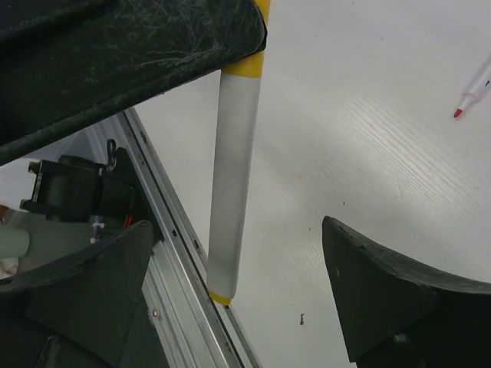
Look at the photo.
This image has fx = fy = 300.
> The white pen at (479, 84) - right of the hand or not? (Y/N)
Y
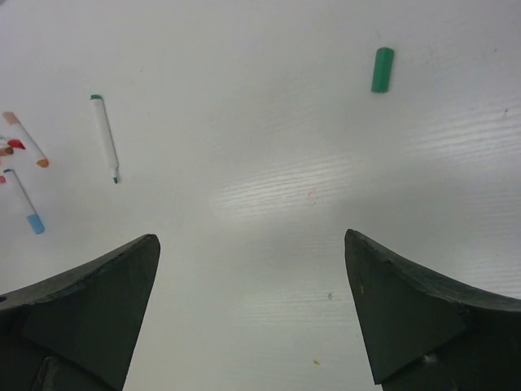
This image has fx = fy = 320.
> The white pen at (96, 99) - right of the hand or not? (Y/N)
N
